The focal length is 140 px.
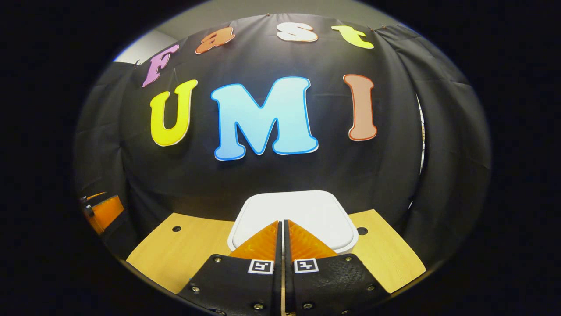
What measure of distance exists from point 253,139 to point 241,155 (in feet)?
0.242

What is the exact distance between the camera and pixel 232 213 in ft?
1.807

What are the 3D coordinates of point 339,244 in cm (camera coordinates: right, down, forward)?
(8.1, 13.0, 15.2)

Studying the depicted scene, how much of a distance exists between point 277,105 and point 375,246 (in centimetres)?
67.5

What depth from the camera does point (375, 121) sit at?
445 millimetres

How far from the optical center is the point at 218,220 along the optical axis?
57.5 cm

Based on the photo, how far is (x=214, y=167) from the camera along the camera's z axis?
47.6cm

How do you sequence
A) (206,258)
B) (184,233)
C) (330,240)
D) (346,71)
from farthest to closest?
(184,233)
(346,71)
(206,258)
(330,240)

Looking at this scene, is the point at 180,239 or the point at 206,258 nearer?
the point at 206,258

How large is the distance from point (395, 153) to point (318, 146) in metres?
0.384

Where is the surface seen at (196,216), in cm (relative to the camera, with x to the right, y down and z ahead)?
(-43.3, 31.4, 57.4)

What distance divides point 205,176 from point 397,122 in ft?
2.769

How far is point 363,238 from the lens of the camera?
0.407 metres

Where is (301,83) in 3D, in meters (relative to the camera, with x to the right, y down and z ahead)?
(0.070, -0.303, 0.403)

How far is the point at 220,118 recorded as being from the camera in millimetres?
421

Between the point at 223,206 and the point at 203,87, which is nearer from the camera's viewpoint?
the point at 203,87

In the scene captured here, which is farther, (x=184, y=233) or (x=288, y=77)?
(x=184, y=233)

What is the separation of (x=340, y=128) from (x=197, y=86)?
57.8 cm

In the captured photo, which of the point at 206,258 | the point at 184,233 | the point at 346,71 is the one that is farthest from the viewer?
the point at 184,233

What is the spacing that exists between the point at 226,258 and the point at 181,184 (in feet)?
1.976

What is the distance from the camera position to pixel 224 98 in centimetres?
40.6

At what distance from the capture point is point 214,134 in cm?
44.2

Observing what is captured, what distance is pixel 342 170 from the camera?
50.0cm
